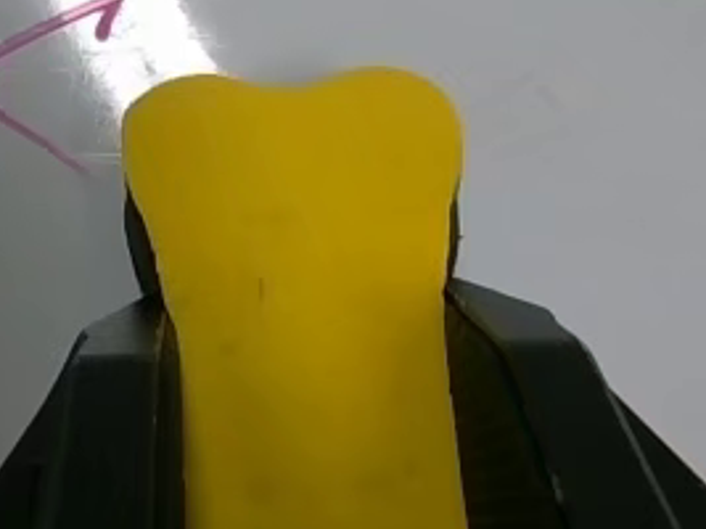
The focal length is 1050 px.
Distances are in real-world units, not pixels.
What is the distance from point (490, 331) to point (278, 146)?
0.029 m

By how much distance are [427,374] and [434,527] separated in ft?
0.044

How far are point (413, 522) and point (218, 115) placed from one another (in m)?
0.042

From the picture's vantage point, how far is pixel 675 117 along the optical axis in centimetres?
14.6

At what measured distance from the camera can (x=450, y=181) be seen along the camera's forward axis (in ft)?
0.342

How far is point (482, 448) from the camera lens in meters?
0.086

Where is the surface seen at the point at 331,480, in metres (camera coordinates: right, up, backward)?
(-0.002, -0.018, -0.089)

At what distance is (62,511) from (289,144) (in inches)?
1.85

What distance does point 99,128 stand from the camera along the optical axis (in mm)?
132

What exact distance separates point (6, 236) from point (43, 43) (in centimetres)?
2.6

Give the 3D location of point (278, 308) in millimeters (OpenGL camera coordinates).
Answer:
(-7, -4, -94)

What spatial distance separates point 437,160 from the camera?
0.344ft

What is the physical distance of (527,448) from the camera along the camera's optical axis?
0.248ft

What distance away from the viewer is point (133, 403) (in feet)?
0.249

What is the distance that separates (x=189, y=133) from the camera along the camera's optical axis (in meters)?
0.101

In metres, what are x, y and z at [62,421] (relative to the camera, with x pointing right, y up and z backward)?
(-0.021, -0.012, -0.075)

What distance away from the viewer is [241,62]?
0.448 feet
